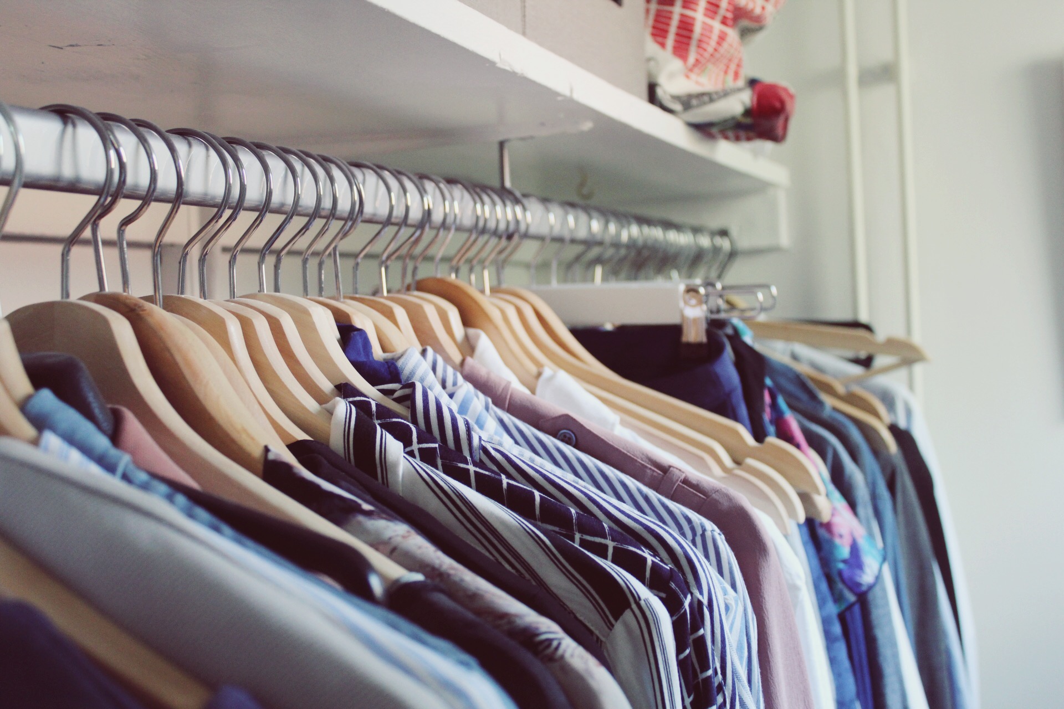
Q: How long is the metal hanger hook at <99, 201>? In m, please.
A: 0.109
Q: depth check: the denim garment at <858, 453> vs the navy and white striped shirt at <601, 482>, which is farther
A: denim garment
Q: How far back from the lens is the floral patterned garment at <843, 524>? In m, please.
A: 0.987
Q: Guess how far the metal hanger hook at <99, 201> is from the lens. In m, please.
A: 0.711
